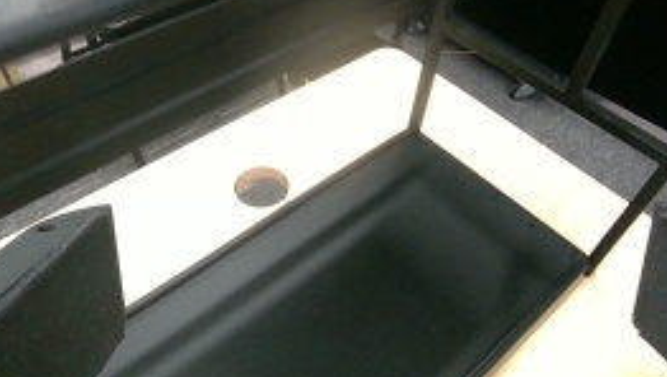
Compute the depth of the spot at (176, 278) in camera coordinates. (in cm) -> 39.9 centimeters
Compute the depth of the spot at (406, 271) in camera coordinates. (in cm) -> 42.4 centimeters
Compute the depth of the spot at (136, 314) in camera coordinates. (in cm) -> 38.3 centimeters
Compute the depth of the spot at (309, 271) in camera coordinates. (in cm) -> 41.8 centimeters
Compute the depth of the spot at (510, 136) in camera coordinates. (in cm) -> 53.9 centimeters
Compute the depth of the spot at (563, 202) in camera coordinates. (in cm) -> 48.8 centimeters
